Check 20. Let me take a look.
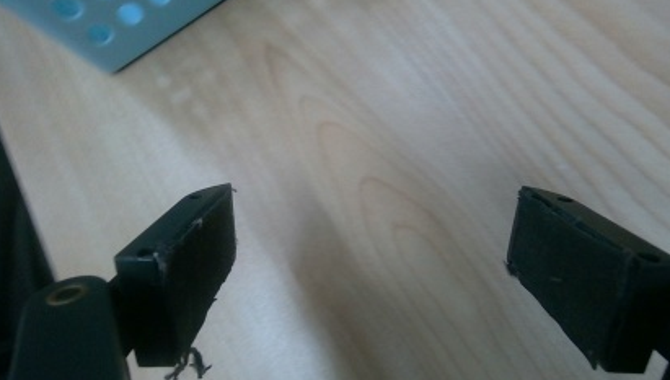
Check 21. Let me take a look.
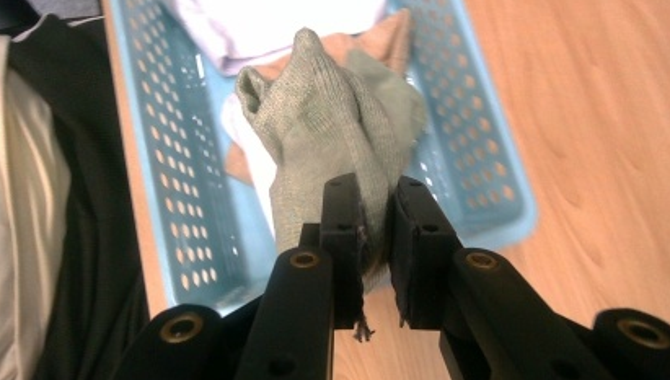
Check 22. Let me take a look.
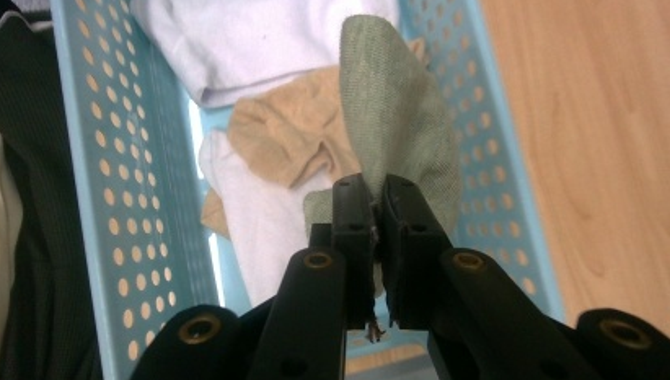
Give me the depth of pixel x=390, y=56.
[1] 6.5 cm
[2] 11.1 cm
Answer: 2
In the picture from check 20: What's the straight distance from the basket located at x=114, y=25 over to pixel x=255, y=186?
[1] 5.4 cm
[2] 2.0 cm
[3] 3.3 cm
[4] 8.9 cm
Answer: 4
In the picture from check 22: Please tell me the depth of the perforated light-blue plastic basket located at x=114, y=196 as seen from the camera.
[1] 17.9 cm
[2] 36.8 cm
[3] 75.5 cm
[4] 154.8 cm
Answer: 1
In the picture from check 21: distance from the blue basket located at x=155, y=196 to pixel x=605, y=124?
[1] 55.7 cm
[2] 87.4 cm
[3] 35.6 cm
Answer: 3
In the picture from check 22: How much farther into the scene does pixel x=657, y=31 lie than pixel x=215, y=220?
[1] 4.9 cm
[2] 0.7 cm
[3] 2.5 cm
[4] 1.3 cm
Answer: 1
